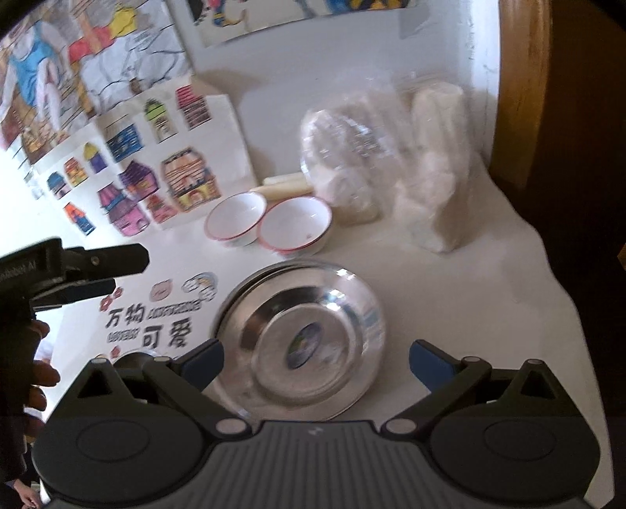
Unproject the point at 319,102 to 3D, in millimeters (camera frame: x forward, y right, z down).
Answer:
(332, 5, -219)

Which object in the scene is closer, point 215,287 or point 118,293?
point 215,287

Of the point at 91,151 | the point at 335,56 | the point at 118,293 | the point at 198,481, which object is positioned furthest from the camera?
the point at 118,293

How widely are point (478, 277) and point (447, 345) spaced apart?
0.08 metres

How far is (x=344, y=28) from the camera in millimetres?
253

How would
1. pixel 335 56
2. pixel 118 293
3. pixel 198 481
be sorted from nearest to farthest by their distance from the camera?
1. pixel 198 481
2. pixel 335 56
3. pixel 118 293

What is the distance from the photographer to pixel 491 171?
1.145 feet

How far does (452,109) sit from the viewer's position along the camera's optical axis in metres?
0.24

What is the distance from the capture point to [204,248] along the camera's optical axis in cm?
39.5

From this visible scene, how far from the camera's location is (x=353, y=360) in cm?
24.2

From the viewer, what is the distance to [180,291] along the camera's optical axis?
358 millimetres

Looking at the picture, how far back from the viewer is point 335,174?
307 mm

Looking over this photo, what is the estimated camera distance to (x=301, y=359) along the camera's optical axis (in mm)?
261

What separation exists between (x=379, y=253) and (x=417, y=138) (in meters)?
0.13

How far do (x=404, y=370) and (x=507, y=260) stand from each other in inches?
6.63

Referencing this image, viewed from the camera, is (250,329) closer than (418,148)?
No

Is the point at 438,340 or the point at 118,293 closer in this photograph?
the point at 438,340

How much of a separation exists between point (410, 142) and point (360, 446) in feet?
0.85

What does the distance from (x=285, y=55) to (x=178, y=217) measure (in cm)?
30.2

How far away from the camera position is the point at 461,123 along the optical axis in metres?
0.24

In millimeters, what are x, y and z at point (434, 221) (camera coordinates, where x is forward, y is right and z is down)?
(248, 109, -45)

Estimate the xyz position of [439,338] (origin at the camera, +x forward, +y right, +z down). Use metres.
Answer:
(0.249, 0.115, 0.062)

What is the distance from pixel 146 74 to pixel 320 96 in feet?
0.76
